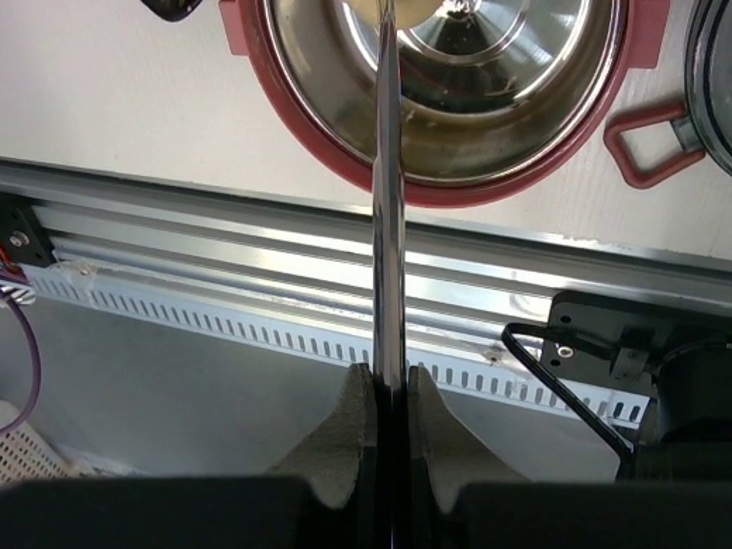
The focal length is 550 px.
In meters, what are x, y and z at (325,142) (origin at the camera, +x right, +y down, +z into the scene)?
(-0.017, -0.058, 0.248)

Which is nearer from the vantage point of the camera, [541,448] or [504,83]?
[504,83]

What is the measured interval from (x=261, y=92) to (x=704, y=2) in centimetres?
21.6

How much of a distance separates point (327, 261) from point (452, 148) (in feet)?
0.485

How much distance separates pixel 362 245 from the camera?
1.175 ft

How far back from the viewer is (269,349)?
0.467 metres

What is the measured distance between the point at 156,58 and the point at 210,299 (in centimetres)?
18.9

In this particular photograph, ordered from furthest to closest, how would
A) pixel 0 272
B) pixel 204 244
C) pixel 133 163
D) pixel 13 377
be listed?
1. pixel 13 377
2. pixel 0 272
3. pixel 204 244
4. pixel 133 163

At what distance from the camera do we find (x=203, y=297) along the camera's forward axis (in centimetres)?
45.2

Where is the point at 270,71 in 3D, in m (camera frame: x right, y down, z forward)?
(-0.038, -0.083, 0.231)

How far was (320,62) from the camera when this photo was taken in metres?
0.248

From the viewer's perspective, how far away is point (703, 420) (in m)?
0.260

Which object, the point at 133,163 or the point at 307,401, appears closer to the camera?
the point at 133,163

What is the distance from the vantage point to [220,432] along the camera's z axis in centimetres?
60.5

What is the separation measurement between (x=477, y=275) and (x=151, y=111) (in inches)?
8.87

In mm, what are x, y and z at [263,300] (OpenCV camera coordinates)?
(-77, 20, 428)

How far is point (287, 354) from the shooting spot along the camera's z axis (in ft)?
1.516

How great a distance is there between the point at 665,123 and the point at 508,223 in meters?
0.093

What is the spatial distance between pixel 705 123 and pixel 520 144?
7.9cm

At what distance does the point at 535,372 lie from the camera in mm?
327

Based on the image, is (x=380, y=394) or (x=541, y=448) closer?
(x=380, y=394)

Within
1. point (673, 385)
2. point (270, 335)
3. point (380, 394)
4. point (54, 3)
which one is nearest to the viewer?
point (380, 394)

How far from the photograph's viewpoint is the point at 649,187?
259 millimetres
